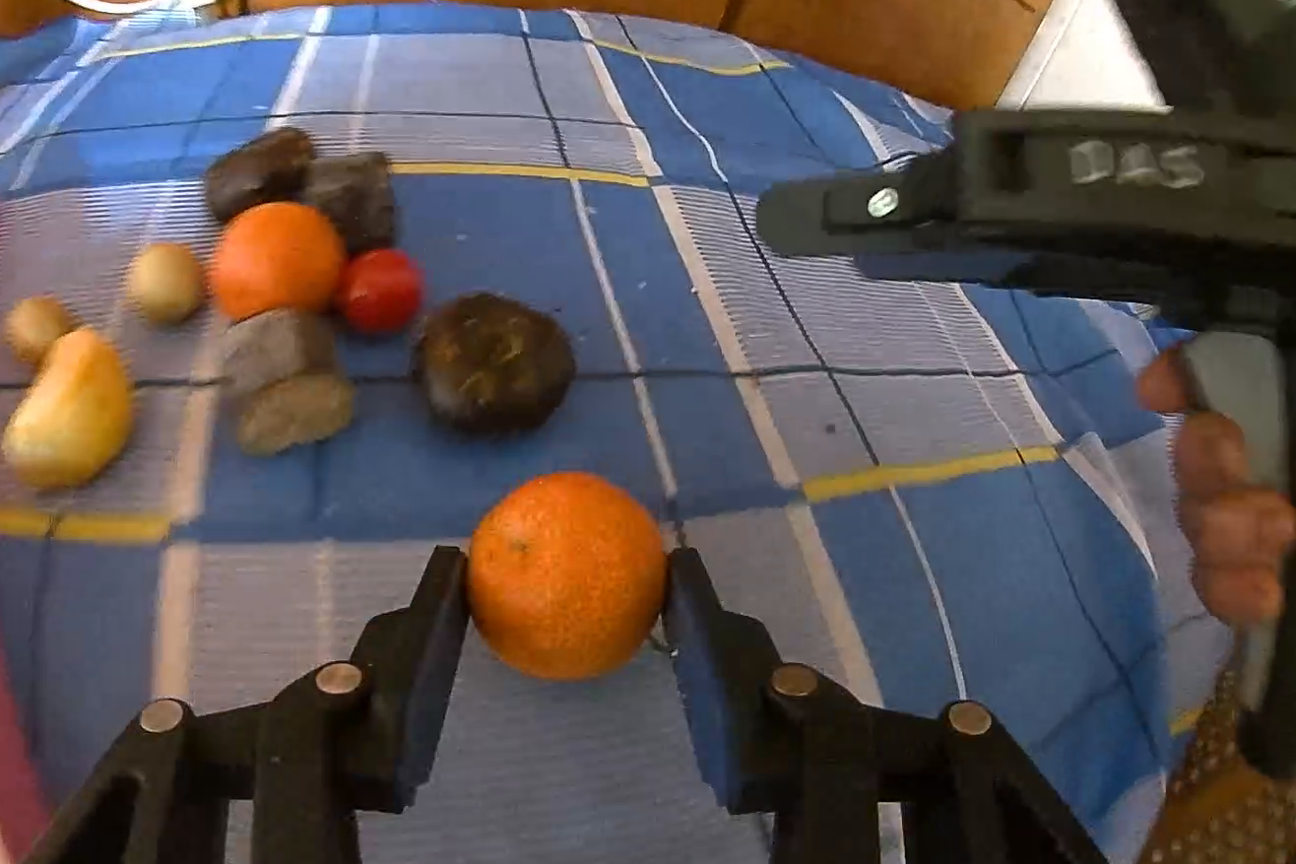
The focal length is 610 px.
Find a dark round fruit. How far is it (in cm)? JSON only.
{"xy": [493, 364], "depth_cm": 15.6}
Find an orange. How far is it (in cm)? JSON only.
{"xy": [564, 560], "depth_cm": 10.1}
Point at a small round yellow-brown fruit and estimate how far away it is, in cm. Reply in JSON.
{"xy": [164, 280], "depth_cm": 15.6}
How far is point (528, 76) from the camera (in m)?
0.304
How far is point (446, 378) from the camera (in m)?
0.153
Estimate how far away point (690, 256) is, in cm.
23.6
